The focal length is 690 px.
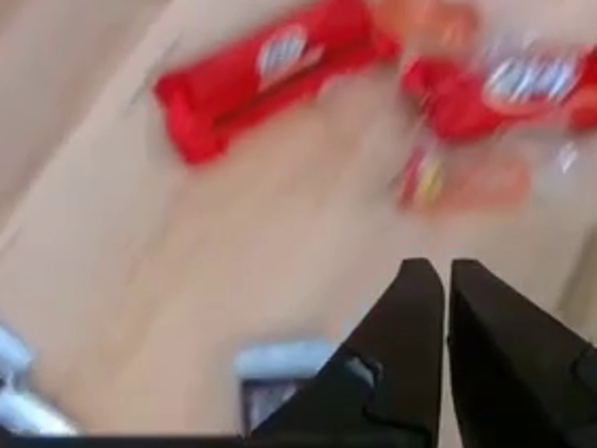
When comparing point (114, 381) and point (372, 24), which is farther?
point (372, 24)

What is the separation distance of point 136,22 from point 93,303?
104mm

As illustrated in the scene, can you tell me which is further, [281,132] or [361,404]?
[281,132]

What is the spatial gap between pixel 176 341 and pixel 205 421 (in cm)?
2.7

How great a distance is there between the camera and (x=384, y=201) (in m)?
0.242

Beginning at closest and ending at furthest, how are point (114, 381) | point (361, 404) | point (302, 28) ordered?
point (361, 404), point (114, 381), point (302, 28)

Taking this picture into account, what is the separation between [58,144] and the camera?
0.249 m

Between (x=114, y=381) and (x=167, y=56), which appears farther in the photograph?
(x=167, y=56)

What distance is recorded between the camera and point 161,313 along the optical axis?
9.17 inches

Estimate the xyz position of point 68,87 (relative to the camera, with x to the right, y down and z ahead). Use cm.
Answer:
(-8.1, -4.9, 25.4)

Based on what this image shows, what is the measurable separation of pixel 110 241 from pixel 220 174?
0.042 metres

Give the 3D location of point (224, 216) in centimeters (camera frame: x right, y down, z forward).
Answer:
(-2.4, -0.3, 24.1)

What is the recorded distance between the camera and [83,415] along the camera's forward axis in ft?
0.739

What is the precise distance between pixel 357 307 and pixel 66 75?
0.133m

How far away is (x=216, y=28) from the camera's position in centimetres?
26.0

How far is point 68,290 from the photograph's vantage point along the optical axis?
236 millimetres

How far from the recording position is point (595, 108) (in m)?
0.238

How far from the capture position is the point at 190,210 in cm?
24.2

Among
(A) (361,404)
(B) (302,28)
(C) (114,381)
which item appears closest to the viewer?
(A) (361,404)

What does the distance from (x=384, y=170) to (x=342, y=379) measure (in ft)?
0.595

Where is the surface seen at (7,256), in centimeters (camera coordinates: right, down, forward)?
(-9.3, 1.0, 23.9)

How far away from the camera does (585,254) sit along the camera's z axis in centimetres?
23.6
